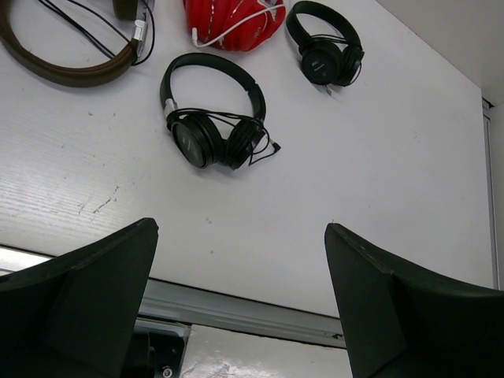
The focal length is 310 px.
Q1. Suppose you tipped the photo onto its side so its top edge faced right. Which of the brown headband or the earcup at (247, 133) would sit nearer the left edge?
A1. the earcup

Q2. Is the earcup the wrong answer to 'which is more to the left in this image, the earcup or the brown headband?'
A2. yes

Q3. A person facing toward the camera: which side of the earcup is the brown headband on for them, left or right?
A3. right

